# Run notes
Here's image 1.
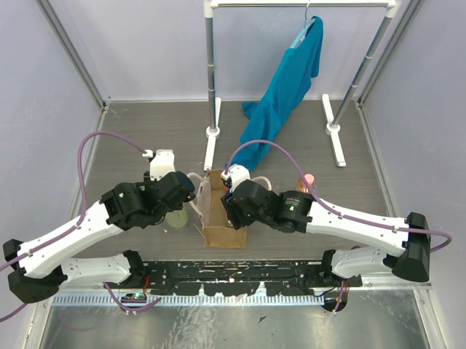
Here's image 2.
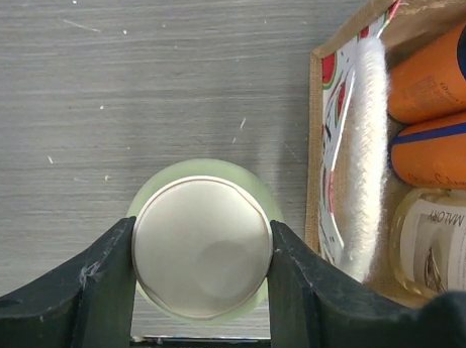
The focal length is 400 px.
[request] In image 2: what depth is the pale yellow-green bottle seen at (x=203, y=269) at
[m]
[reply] around 0.128 m
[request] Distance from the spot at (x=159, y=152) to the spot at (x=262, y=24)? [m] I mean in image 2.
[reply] around 0.148 m
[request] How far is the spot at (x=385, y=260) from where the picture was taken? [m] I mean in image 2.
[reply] around 0.366 m
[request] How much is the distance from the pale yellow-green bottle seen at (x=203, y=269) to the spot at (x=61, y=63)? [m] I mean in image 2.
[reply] around 0.309 m
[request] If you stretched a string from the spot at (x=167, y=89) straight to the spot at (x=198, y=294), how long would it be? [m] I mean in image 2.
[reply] around 0.267 m
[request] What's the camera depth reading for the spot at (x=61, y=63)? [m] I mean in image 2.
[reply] around 0.361 m
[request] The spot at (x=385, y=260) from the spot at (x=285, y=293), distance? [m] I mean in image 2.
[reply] around 0.298 m
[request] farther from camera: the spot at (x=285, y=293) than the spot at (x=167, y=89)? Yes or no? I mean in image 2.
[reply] no
